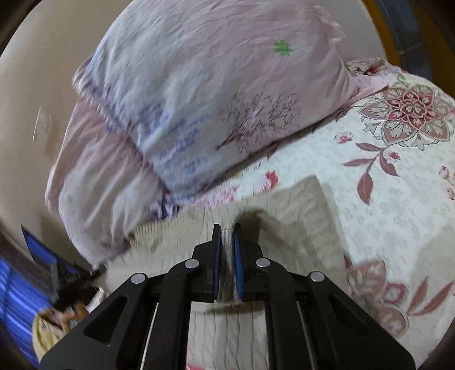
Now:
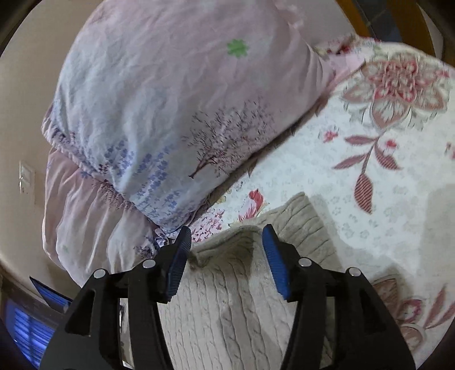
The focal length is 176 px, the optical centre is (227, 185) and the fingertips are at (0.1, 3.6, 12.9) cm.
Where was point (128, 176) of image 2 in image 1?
[157, 136]
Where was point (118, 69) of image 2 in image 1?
[172, 39]
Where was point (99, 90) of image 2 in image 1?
[149, 52]
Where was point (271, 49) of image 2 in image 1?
[310, 56]
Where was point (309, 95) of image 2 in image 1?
[333, 102]
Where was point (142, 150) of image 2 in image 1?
[178, 114]
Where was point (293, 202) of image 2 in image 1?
[305, 183]
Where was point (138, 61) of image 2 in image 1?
[194, 37]
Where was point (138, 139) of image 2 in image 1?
[177, 103]
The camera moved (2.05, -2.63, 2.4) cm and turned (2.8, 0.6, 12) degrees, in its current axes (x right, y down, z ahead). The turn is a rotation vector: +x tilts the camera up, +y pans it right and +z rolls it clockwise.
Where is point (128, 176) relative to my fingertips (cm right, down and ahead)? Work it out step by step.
In image 1: (157, 136)
Lens distortion: too large to triangulate
Depth by eye ≈ 23.2 cm
Right of the camera ≈ -14.7 cm
Down from the camera ≈ -1.4 cm
From the fingertips = (right, down, depth) - fingertips = (-14.7, -1.4, 23.2) - (0.1, 3.6, 12.9) = (-14.8, -5.0, 10.3) cm
Between the fingers? no
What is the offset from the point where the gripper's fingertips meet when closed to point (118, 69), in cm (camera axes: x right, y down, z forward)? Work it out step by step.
In image 1: (172, 39)
Lens distortion: too large to triangulate
Depth by eye ≈ 14.8 cm
Right of the camera ≈ -13.3 cm
Down from the camera ≈ -14.1 cm
From the fingertips = (right, down, depth) - fingertips = (-13.3, -14.1, 14.8) - (0.1, 3.6, 12.9) = (-13.4, -17.7, 1.9) cm
Between the fingers? no
